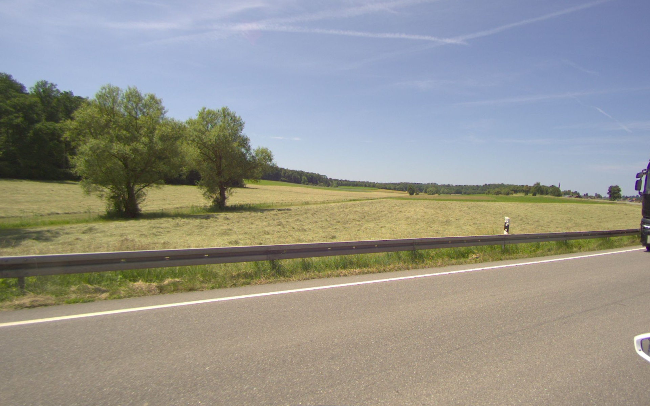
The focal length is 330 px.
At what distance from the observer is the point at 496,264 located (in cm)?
873

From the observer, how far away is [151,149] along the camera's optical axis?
3412cm

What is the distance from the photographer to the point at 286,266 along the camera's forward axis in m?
8.47

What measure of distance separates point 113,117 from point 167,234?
17193 millimetres

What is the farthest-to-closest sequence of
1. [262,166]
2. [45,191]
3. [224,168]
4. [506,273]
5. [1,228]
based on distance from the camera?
[45,191], [262,166], [224,168], [1,228], [506,273]

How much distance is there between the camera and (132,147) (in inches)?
1329

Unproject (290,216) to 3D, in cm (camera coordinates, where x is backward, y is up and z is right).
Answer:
(-3777, -117, -413)

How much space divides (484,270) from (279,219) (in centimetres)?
2687

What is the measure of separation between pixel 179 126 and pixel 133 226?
1264cm

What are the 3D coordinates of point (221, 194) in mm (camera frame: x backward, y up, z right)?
(-48171, 1501, -15238)

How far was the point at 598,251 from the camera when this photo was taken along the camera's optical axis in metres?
11.7

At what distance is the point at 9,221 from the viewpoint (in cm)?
2377

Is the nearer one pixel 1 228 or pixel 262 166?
pixel 1 228

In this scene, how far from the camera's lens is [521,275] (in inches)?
291

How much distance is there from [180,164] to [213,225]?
14247mm

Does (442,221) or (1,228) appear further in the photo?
(442,221)

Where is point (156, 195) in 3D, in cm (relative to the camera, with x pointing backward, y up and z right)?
(-6921, 210, -3545)

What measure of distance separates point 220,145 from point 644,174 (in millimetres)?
42264

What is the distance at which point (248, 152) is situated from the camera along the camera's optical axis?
171 feet

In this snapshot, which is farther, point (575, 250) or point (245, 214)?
point (245, 214)

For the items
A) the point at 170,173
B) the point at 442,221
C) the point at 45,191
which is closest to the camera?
the point at 170,173

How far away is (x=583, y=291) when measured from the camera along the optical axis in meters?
6.12

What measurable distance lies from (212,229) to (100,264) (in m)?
18.9
